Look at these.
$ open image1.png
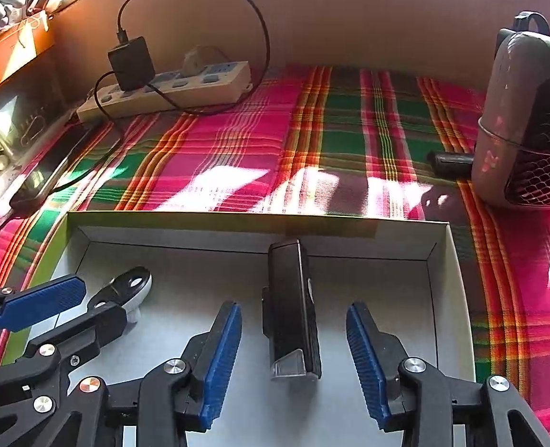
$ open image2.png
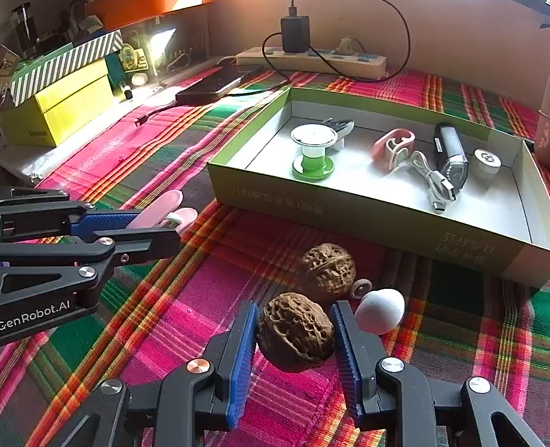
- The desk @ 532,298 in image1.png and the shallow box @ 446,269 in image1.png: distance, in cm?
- ~8.1 cm
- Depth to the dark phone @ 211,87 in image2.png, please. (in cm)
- ~36.9 cm
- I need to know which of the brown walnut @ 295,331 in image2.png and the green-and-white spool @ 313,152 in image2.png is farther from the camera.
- the green-and-white spool
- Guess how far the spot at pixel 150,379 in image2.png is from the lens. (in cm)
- ~12.6 cm
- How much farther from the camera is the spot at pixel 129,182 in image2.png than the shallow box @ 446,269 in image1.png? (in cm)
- 12.4 cm
